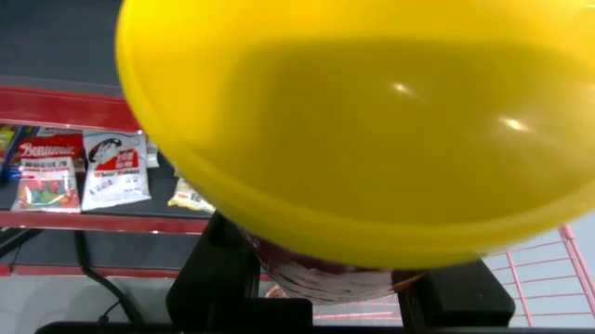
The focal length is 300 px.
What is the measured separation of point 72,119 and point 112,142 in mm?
397

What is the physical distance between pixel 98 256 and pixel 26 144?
0.459 metres

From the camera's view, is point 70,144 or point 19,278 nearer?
point 70,144

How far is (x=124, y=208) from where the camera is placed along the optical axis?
0.662 metres

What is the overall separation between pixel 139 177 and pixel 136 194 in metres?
0.037

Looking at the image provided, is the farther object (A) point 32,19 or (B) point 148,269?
(B) point 148,269

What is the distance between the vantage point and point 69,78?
304mm

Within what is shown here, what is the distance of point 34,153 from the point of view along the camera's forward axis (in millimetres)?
645

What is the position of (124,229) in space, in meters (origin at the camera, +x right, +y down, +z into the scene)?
(-0.388, 0.135, 0.674)

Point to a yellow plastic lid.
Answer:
(353, 121)

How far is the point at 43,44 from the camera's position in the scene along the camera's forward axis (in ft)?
1.053

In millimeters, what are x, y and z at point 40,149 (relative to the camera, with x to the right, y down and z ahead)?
(-552, -41, 648)

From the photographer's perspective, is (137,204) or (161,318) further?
(161,318)

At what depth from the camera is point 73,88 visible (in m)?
0.300

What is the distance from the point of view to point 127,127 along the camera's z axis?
331 millimetres

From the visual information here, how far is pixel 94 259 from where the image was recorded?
0.960 m

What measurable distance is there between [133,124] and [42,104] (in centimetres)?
8.3

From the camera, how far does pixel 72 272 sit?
0.943 m
